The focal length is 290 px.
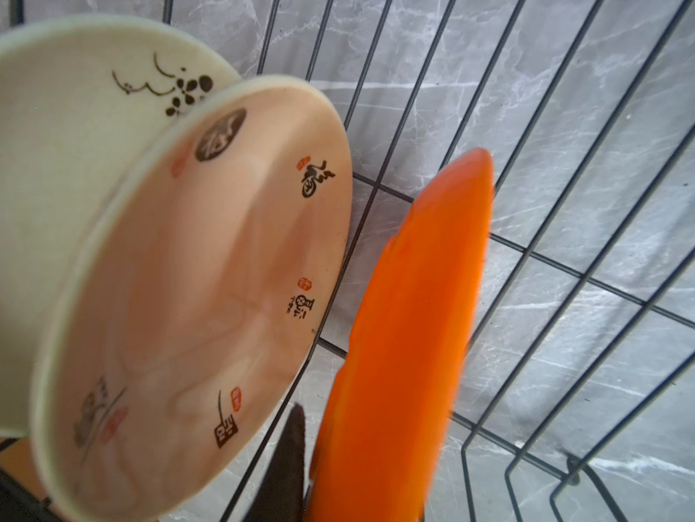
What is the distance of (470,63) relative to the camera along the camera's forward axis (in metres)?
0.150

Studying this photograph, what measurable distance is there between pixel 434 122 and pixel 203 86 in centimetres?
11.8

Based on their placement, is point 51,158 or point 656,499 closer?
point 51,158

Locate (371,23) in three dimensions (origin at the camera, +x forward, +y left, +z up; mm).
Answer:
(154, -12, 117)

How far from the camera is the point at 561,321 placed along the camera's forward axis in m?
0.174

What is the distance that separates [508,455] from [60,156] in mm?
270

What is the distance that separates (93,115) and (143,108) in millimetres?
13

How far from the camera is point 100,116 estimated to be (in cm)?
7.6

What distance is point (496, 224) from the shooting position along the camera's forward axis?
16.8 cm

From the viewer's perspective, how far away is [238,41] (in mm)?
170

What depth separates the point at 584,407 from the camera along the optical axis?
0.185 meters

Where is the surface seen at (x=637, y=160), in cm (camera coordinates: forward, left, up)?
(14.7, -13.4, 4.4)

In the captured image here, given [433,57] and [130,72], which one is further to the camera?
[433,57]

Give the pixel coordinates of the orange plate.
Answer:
(409, 316)

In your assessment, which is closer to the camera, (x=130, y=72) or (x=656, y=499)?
(x=130, y=72)

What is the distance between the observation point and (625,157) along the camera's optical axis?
0.485 ft

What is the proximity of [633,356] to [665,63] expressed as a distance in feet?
0.436

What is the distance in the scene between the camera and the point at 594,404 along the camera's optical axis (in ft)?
0.602
